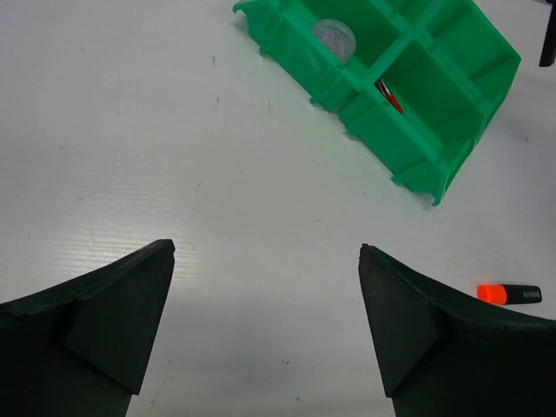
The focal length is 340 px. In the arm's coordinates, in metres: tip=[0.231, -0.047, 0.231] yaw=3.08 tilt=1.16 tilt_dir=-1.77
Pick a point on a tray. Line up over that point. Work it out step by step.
Tray: pixel (452, 148)
Going straight down, the gripper lands at: (206, 279)
Offset right in the picture ≈ 0.317 m
Offset up in the picture ≈ 0.183 m
Picture right, in the arm's axes = (cos(yaw), sin(yaw)) = (cos(3.08), sin(3.08)) = (-0.998, 0.062)
Picture up, in the arm's axes = (-sin(yaw), cos(yaw)) = (-0.062, -0.998)
Move = offset right × picture right + offset up × picture up = 0.317 × (-0.998, 0.062) + 0.183 × (-0.062, -0.998) = (-0.328, -0.163) m
Target = tip + move = (0.231, -0.047) + (-0.328, -0.163) = (-0.097, -0.210) m
Length of the move = √((-0.328)² + (-0.163)²) = 0.366 m
Lined up already (within 0.02 m)? 0.366 ≥ 0.02, so no
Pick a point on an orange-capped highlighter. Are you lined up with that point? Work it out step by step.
Orange-capped highlighter: pixel (507, 294)
Going straight down, the gripper lands at: (206, 279)
Offset right in the picture ≈ 0.392 m
Offset up in the picture ≈ -0.013 m
Picture right, in the arm's axes = (cos(yaw), sin(yaw)) = (cos(3.08), sin(3.08)) = (-0.998, 0.062)
Picture up, in the arm's axes = (-sin(yaw), cos(yaw)) = (-0.062, -0.998)
Move = offset right × picture right + offset up × picture up = 0.392 × (-0.998, 0.062) + (-0.013) × (-0.062, -0.998) = (-0.390, 0.037) m
Target = tip + move = (0.231, -0.047) + (-0.390, 0.037) = (-0.159, -0.010) m
Length of the move = √((-0.390)² + 0.037²) = 0.392 m
Lined up (within 0.02 m)? 0.392 ≥ 0.02, so no
